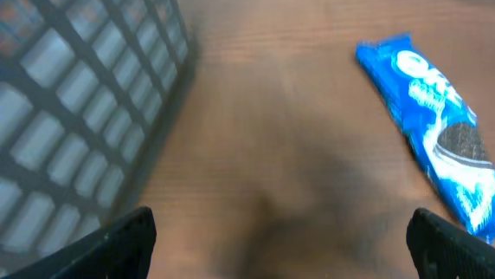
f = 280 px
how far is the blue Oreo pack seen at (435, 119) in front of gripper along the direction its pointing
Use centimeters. 12.6 centimeters
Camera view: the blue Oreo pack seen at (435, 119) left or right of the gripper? right
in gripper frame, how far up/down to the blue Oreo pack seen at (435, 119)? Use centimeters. down by 2.0 centimeters
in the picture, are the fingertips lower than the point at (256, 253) no
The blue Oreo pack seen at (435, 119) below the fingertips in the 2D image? no
